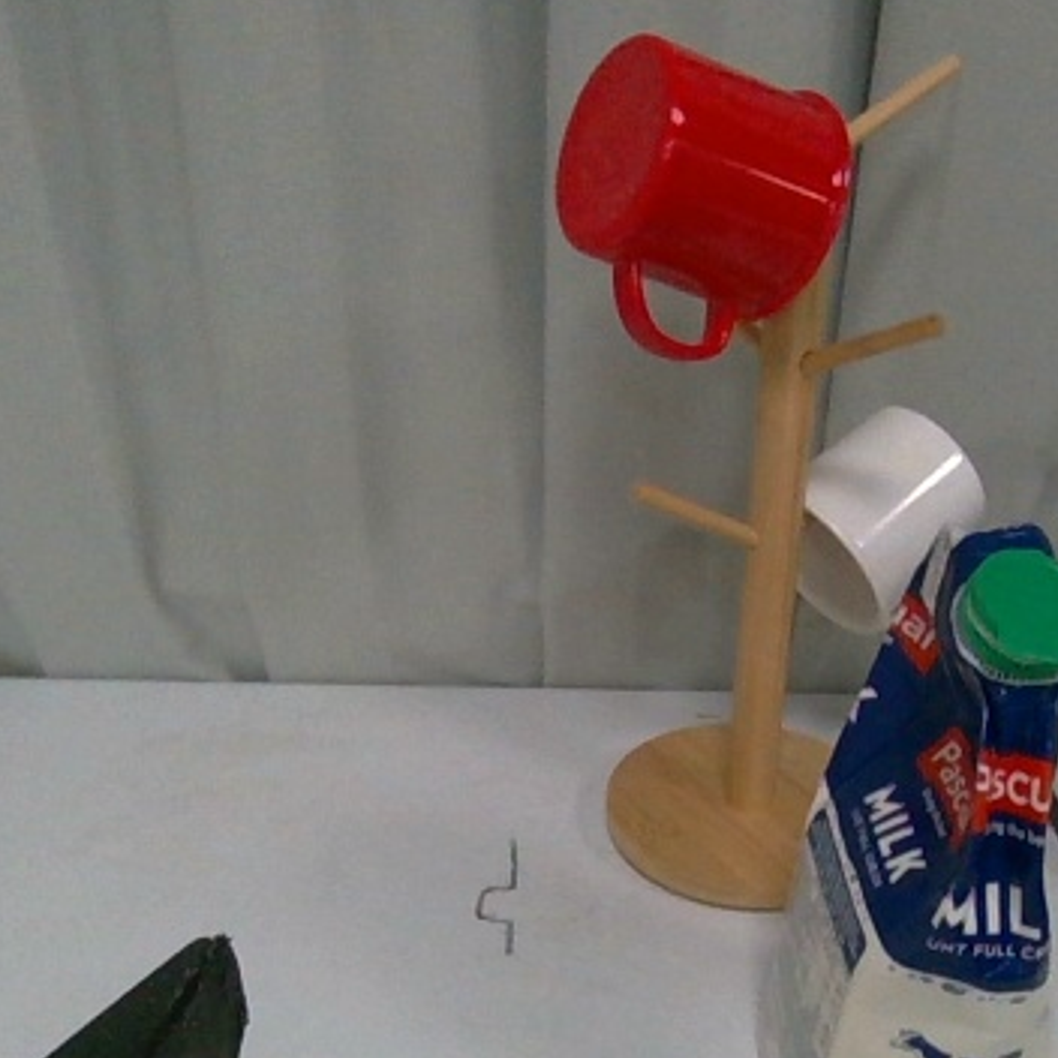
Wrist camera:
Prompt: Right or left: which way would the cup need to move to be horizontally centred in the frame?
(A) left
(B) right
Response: A

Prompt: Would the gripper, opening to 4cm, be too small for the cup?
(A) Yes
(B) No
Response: A

